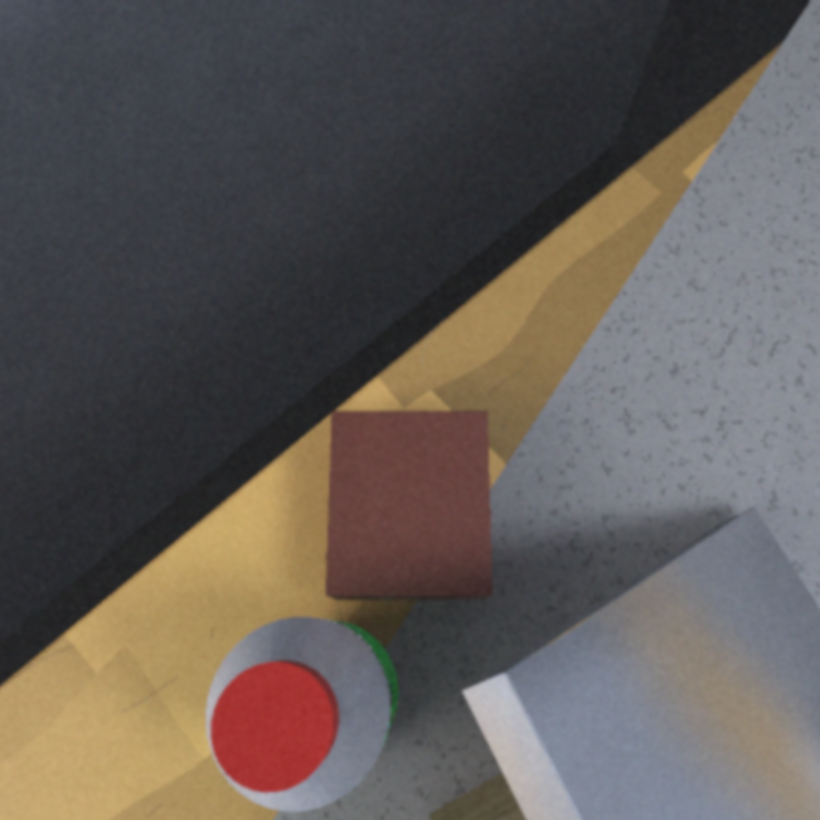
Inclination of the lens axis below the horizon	72 deg
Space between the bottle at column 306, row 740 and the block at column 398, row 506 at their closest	0.9 cm
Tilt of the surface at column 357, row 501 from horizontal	0 deg
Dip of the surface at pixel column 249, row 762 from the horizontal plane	0 deg
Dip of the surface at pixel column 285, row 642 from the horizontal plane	60 deg
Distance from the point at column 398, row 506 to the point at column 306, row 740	11.3 cm
